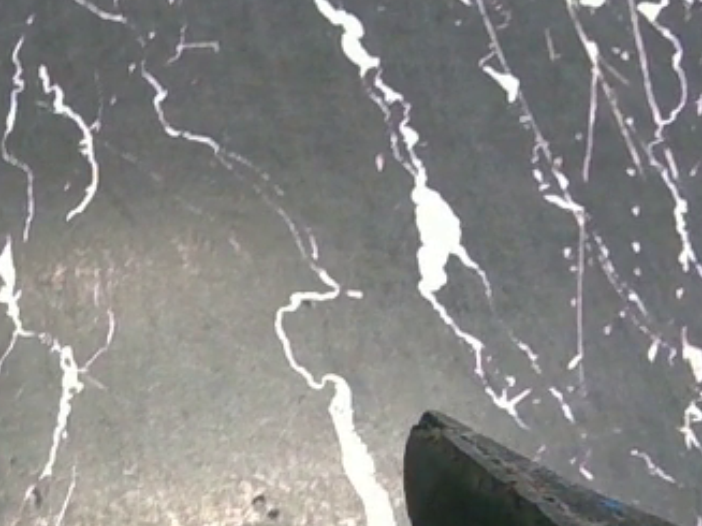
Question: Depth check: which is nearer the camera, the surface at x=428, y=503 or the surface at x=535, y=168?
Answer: the surface at x=428, y=503

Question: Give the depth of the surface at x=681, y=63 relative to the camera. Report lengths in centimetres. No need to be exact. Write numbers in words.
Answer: twenty-eight centimetres

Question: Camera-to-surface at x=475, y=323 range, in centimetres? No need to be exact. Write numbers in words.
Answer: twenty-two centimetres

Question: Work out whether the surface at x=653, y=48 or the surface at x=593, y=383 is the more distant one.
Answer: the surface at x=653, y=48

